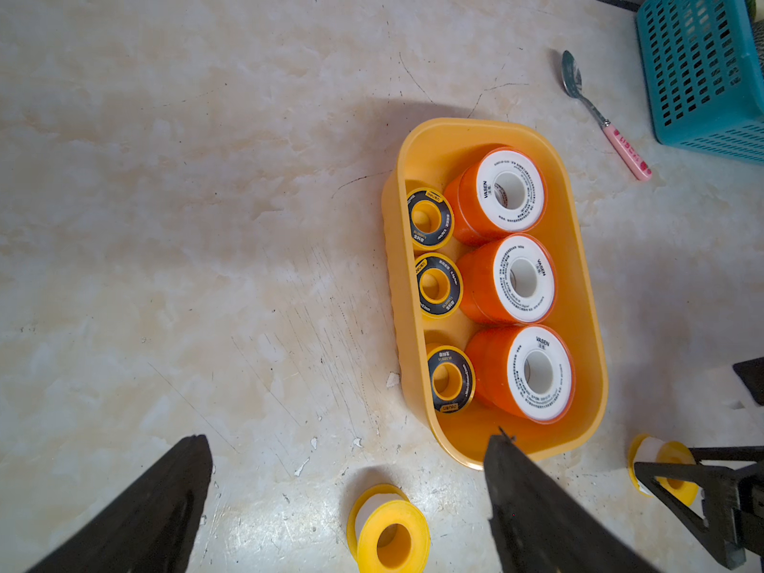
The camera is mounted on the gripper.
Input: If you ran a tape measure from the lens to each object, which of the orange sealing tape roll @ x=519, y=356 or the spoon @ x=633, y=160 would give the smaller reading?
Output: the orange sealing tape roll
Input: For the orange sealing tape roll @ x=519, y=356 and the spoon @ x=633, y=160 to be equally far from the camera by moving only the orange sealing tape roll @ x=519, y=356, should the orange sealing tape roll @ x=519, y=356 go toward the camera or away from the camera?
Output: away from the camera
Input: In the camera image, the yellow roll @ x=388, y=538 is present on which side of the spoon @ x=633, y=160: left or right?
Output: left
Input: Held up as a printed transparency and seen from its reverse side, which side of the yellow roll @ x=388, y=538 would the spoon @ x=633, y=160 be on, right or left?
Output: left
